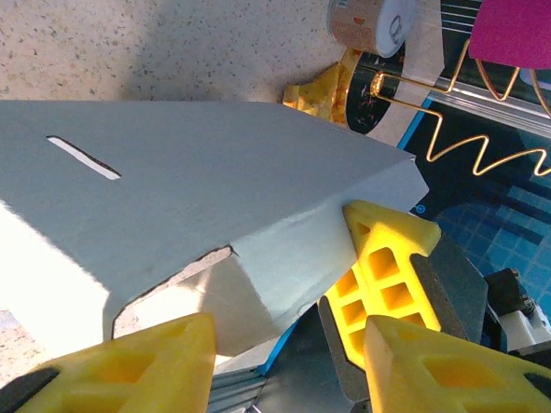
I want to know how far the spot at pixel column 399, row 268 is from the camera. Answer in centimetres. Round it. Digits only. 13
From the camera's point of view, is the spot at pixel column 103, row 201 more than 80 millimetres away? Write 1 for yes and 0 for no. 1
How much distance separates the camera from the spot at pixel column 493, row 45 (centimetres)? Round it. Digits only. 32
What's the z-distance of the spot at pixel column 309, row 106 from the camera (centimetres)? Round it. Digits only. 38
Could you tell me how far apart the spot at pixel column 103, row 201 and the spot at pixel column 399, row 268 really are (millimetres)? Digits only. 98
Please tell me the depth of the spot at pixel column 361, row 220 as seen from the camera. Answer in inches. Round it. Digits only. 6
